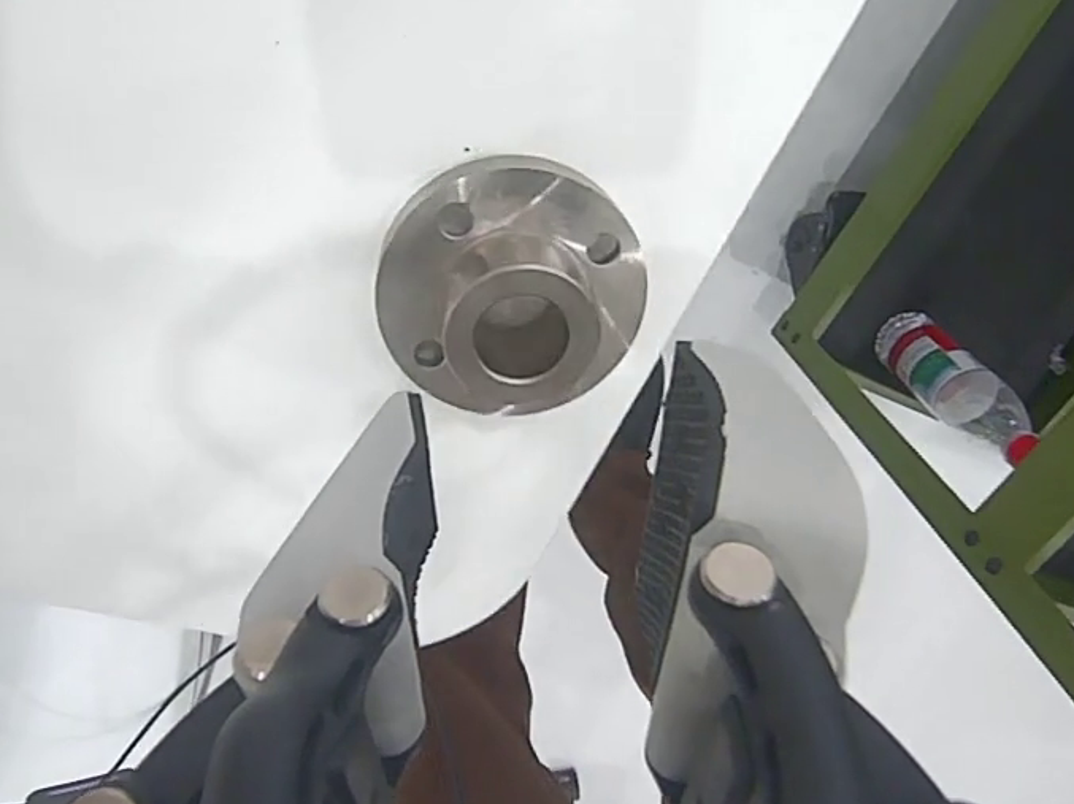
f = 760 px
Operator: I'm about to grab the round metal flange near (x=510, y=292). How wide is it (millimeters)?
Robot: I'd put it at 55 mm.
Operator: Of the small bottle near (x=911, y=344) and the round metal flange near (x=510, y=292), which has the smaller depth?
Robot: Closer: the round metal flange
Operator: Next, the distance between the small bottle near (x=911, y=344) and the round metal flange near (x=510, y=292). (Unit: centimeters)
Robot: Around 71.9 cm.
